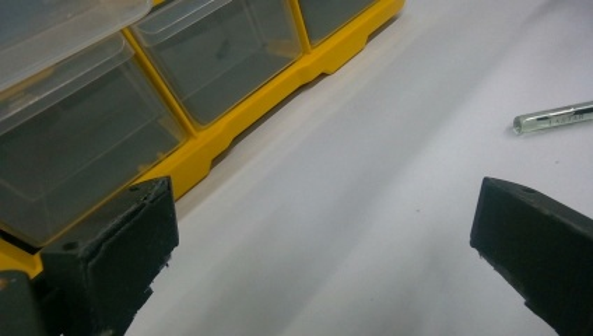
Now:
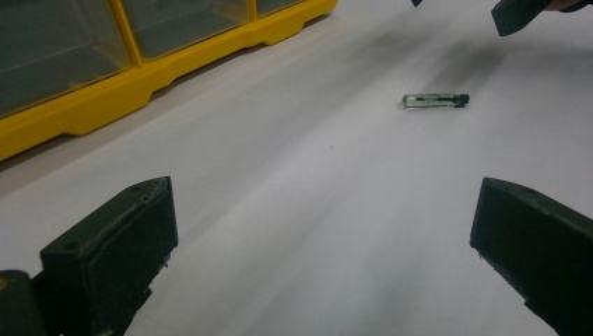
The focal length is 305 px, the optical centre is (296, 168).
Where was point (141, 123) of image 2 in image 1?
[204, 196]
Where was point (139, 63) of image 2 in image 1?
[194, 134]
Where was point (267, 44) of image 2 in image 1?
[328, 73]
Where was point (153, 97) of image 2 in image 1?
[213, 164]
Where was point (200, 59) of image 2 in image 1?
[256, 111]
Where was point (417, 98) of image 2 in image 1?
[538, 118]
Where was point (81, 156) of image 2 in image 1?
hidden
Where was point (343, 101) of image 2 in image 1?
[427, 135]
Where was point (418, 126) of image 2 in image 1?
[546, 161]
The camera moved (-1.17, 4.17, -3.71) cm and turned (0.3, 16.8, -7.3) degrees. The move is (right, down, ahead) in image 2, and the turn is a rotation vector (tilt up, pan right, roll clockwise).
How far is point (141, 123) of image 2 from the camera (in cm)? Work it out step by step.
Match in image 1: (204, 196)
Lens distortion: small
With the camera's turn undone = (204, 196) rotated by (-0.3, -16.8, 7.3) degrees = (90, 182)
Shift in y = 182 - 123 = 59 px
Pixels from centre = 182 - 168 = 14 px
Depth = (focal length × move down - pixels from centre × move ahead) / shift = (305 × 4.17 - 14 × (-3.71)) / 59 = (1271.85 - (-51.94)) / 59 = 1323.79 / 59 = 22.4 cm
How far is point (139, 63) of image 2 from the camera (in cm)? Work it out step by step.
Match in image 1: (194, 134)
Lens distortion: small
With the camera's turn undone = (194, 134) rotated by (-0.3, -16.8, 7.3) degrees = (87, 109)
Shift in x = 87 - 139 = -52 px
Pixels from centre = 87 - 296 = -209 px
Depth = (focal length × move right - pixels from centre × move ahead) / shift = (305 × (-1.17) - (-209) × (-3.71)) / (-52) = (-356.85 - 775.39) / (-52) = -1132.24 / (-52) = 21.8 cm
